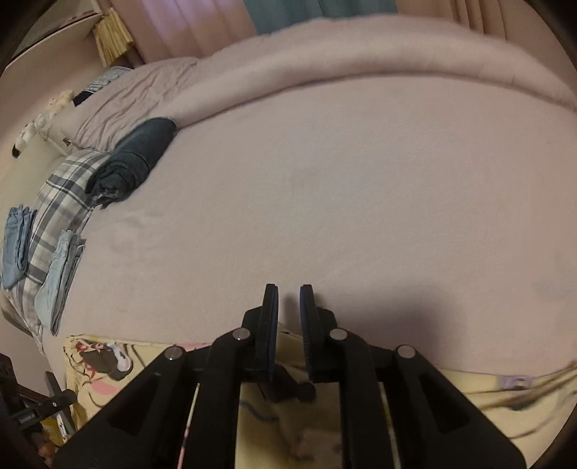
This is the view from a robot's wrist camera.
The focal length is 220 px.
Is the surface at (x=316, y=319) nearer the camera than the surface at (x=274, y=275), or is it the reverse?
Answer: surface at (x=316, y=319)
Tell me the distance from the viewpoint to the surface at (x=409, y=154). In millimeters, please. Digits only.
Answer: 177
The surface at (x=124, y=339): more than 75 mm from the lens or not?
Answer: Yes.
How far off is the surface at (x=329, y=338) from whoever took this picture? In millimeters, please. Digits only.
Answer: 77
How far is the surface at (x=316, y=319) to the surface at (x=124, y=339)? In millimeters, please. Digits only.
Answer: 207
Report the point-to-point distance between the surface at (x=409, y=154) and the surface at (x=329, y=338). In millimeters, please. Digits only.
Answer: 182
